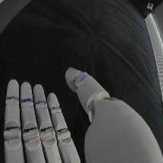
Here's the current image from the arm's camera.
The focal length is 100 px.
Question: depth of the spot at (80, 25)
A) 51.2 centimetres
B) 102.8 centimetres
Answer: B)

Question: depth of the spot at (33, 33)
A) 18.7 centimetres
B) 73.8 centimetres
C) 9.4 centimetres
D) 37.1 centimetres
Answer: B)

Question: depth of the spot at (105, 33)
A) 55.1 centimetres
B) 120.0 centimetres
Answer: B)

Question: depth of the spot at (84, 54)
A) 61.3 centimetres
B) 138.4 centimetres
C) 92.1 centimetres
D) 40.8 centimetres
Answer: C)

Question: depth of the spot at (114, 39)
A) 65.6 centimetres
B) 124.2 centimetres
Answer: B)

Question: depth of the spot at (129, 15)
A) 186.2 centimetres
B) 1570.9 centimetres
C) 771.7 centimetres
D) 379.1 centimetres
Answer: A)

